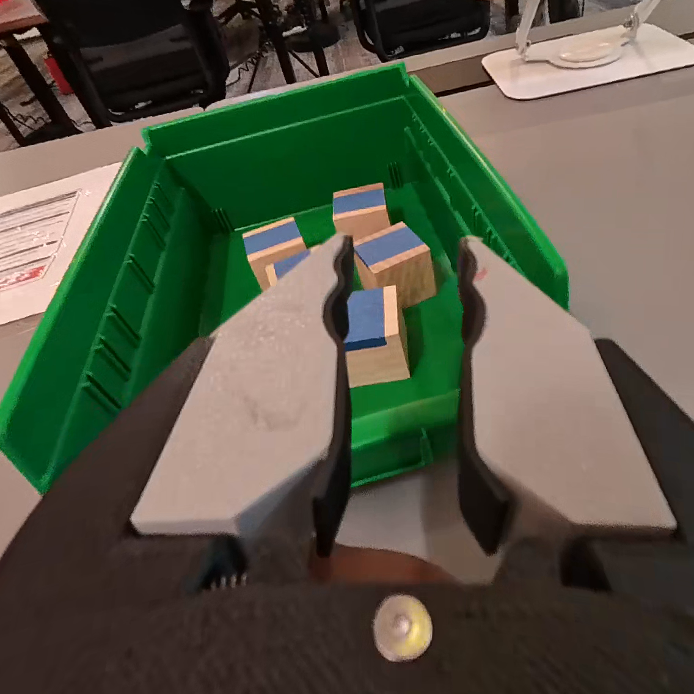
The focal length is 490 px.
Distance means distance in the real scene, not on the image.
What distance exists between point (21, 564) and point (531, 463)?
0.214ft

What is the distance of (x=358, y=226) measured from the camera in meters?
0.348

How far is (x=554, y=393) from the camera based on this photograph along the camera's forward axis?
80 mm

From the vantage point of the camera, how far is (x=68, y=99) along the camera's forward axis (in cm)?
353.2

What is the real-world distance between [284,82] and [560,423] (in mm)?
3371

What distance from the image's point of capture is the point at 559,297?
17.7cm

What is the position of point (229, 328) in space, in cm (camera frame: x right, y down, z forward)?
(-2.2, -0.4, 10.0)

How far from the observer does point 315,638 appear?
0.054m

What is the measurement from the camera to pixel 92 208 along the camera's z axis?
1.805 ft

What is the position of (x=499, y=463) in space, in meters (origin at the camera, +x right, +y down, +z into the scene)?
(0.022, 0.016, 0.071)

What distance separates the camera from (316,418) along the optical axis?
80 mm

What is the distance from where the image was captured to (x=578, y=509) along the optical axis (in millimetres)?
65
